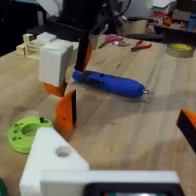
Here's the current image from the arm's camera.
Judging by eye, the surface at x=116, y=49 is 33.5 inches from the camera.
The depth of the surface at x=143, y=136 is 16.2 inches.
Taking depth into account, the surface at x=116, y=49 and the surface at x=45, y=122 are 21.7 inches apart.
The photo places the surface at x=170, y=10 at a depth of 83.2 inches.
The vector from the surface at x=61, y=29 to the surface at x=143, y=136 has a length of 10.4 inches.
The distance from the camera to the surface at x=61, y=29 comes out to 10.8 inches.
